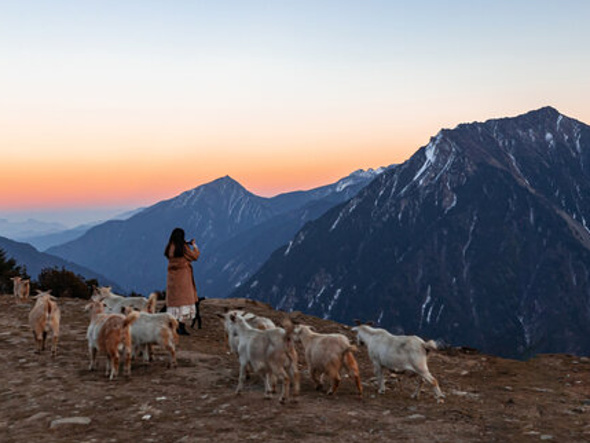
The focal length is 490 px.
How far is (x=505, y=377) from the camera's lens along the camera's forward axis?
14914 millimetres

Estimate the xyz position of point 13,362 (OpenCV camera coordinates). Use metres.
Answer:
(-7.21, 3.62, 12.58)

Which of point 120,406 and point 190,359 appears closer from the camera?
point 120,406

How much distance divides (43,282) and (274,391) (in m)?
31.4

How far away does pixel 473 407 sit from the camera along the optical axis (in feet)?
32.7

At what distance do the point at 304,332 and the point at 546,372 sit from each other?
384 inches

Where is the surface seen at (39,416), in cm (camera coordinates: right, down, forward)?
(-459, 351, 882)

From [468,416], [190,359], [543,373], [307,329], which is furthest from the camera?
[543,373]

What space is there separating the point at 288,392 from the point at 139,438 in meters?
2.92

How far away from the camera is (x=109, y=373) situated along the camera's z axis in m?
11.5

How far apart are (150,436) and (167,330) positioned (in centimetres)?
433

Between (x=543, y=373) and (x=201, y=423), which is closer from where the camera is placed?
(x=201, y=423)

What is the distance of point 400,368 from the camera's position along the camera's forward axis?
10.6 metres

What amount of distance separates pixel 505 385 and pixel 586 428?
16.6 ft

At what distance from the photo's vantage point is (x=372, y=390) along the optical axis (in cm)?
1113

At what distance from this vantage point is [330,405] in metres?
9.48

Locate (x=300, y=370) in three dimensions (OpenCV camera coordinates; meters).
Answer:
(0.15, 4.00, 13.14)

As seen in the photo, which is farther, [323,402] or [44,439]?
[323,402]

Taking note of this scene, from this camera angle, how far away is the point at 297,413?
8812 mm

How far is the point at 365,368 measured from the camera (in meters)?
14.3

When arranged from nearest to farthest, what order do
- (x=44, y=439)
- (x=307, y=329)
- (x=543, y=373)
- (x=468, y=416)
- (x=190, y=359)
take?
(x=44, y=439) < (x=468, y=416) < (x=307, y=329) < (x=190, y=359) < (x=543, y=373)

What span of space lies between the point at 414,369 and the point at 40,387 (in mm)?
7993

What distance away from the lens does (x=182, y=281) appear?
15849 millimetres
